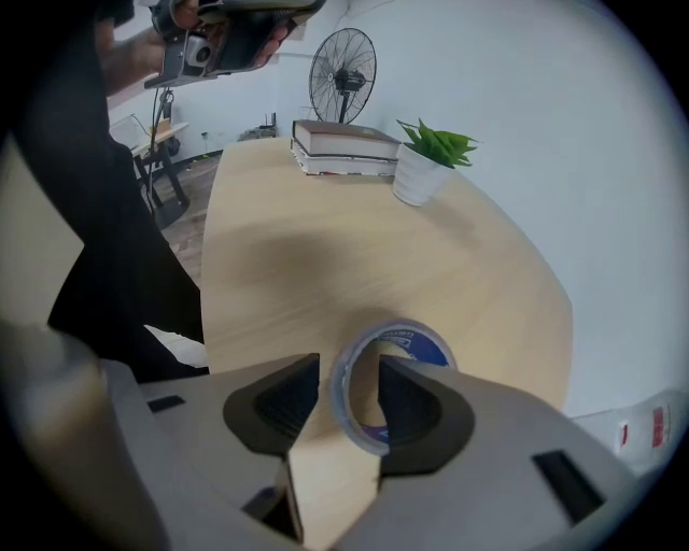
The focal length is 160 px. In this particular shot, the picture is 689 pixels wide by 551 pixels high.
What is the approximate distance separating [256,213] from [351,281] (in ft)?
0.554

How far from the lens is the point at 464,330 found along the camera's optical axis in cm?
17.7

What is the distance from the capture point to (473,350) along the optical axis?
0.164 metres

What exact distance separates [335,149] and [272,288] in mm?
293

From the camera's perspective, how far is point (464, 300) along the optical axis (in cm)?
20.5

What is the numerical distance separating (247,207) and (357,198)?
0.619 feet

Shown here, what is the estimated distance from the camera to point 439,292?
20.3cm

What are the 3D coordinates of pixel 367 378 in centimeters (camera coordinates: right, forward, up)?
(1.9, 13.3, -9.4)

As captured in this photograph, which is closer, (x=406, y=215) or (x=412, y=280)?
(x=412, y=280)

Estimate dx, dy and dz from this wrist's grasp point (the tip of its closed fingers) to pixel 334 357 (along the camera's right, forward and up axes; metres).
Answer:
(-0.004, 0.029, -0.021)

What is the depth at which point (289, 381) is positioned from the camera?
0.068 meters

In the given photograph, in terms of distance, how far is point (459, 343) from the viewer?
0.542 ft

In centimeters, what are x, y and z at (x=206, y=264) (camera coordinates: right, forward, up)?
(-16.1, 15.3, 1.2)

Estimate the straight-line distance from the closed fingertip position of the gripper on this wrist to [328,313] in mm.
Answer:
53

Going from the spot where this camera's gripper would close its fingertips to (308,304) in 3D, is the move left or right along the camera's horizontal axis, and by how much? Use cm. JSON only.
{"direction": "left", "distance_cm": 3.1}

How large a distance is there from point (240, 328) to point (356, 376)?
11.4cm

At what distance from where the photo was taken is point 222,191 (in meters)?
0.226

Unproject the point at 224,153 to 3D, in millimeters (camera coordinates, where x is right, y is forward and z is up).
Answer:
(-328, 315, 326)

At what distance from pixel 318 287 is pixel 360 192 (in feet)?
0.735

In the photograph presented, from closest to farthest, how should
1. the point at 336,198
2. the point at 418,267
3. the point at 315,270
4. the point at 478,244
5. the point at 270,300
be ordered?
the point at 270,300 → the point at 315,270 → the point at 418,267 → the point at 336,198 → the point at 478,244

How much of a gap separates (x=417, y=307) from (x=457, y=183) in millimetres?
655

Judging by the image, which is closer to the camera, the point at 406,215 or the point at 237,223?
the point at 237,223

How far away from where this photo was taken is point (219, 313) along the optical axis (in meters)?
0.130

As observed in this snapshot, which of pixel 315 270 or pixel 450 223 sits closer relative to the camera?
pixel 315 270

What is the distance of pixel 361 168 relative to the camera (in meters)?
0.332

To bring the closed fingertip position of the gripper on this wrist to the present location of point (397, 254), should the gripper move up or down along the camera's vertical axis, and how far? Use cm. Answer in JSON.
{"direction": "up", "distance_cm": 8.1}

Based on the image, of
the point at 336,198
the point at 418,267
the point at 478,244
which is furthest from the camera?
the point at 478,244
